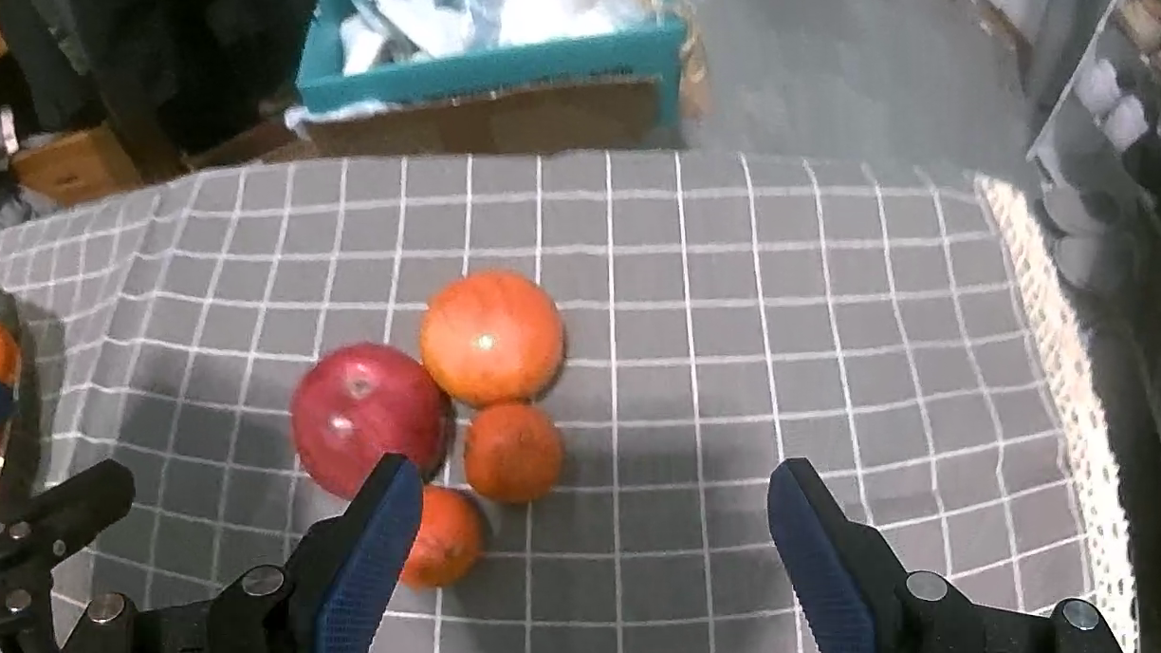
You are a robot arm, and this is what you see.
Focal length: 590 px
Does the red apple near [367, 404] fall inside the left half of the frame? yes
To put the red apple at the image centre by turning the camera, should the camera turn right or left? left
